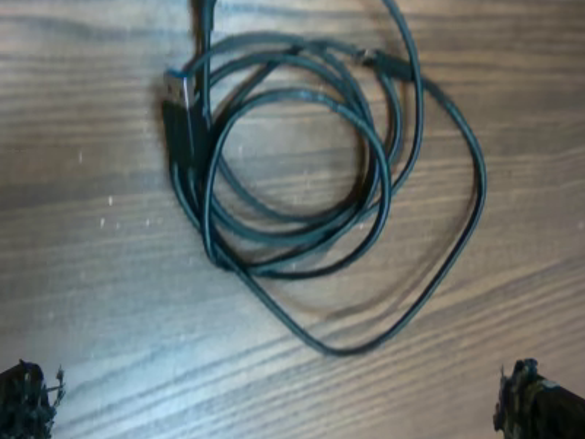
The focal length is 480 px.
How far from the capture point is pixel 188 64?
210 mm

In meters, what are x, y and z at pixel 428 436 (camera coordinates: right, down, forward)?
(0.091, 0.147, 0.319)

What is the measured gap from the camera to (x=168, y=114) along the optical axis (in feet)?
0.630

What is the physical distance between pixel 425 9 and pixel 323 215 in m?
0.115

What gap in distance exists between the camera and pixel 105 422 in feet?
0.798

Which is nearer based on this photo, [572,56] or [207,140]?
[207,140]

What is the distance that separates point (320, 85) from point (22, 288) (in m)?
0.169

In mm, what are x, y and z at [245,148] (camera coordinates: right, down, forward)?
(-23, -34, 229)

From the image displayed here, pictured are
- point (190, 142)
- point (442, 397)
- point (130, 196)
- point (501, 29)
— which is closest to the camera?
point (190, 142)

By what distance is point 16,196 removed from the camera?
20.2 cm

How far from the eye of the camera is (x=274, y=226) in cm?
24.3

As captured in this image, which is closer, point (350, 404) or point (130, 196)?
point (130, 196)

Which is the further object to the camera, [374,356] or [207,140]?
[374,356]

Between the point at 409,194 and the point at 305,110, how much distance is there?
7.7cm

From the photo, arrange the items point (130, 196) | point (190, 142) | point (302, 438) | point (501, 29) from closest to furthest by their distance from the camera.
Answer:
point (190, 142) → point (130, 196) → point (501, 29) → point (302, 438)

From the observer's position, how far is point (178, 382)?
0.250 meters

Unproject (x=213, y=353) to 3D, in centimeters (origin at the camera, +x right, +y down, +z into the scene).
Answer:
(-4.2, 7.2, 25.2)

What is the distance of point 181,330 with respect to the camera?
24.3cm

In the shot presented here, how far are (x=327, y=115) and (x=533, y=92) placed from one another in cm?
12.6

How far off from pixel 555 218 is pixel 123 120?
10.31 inches

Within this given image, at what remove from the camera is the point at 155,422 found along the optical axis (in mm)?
252

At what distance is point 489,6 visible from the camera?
24.9 centimetres

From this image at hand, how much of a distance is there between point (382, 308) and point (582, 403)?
20.2 centimetres
